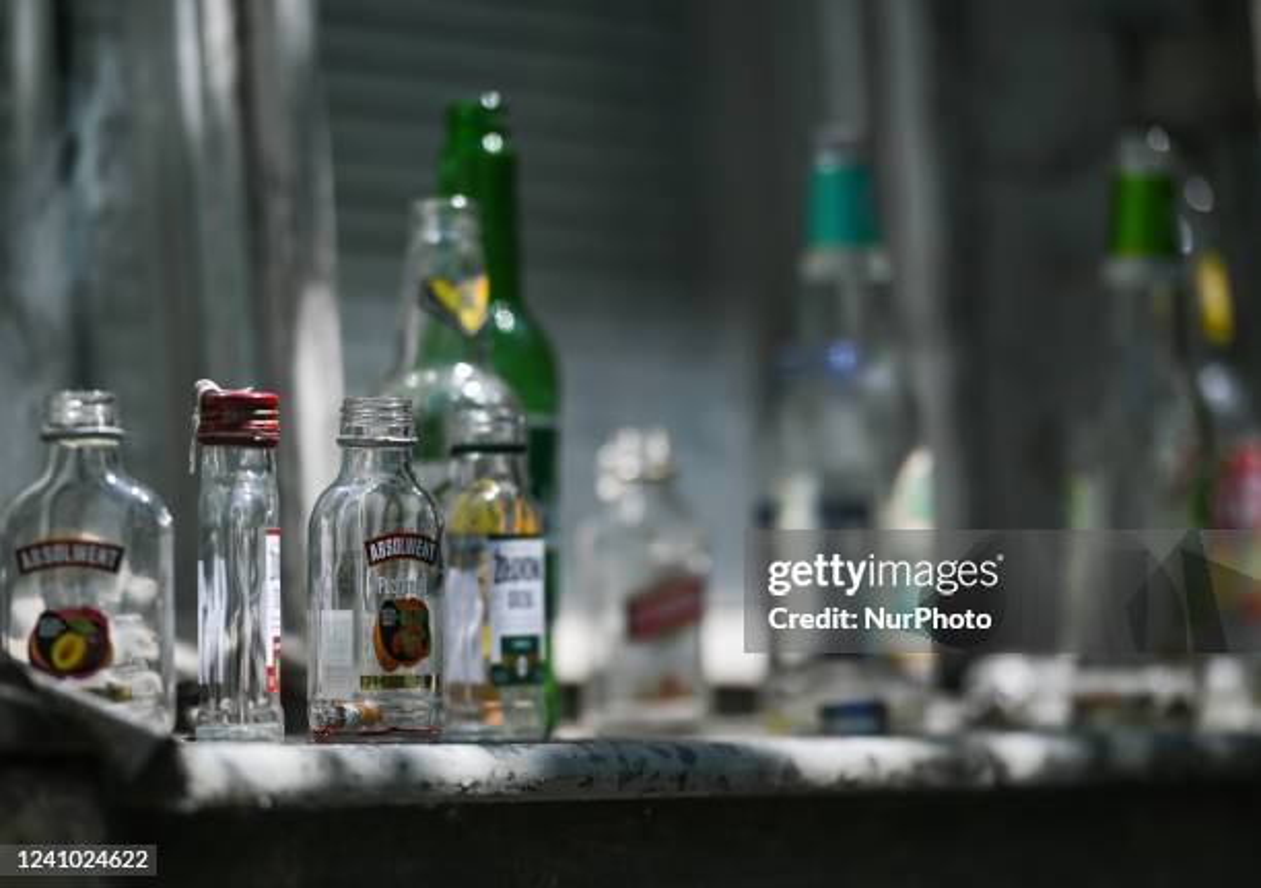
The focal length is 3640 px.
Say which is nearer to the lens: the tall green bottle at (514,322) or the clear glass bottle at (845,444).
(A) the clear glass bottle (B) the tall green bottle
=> (B) the tall green bottle
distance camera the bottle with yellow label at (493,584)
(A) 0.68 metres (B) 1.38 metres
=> (B) 1.38 metres
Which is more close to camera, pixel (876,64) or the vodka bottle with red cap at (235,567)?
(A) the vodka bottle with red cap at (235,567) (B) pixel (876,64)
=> (A) the vodka bottle with red cap at (235,567)
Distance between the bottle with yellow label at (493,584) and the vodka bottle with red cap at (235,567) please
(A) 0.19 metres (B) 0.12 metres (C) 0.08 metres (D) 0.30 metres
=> (B) 0.12 metres
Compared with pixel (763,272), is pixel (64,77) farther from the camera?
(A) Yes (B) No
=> (B) No
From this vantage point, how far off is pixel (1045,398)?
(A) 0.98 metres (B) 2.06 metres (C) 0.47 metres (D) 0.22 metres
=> (B) 2.06 metres
